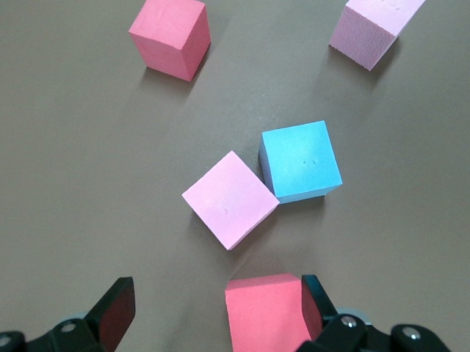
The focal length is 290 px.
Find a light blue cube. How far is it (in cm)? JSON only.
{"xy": [301, 160], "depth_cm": 24.9}
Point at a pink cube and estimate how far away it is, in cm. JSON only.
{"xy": [229, 209], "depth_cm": 24.2}
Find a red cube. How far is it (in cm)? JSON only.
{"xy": [268, 312], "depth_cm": 22.5}
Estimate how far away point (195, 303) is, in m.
0.281
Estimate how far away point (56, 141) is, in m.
0.323
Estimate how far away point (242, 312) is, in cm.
22.5
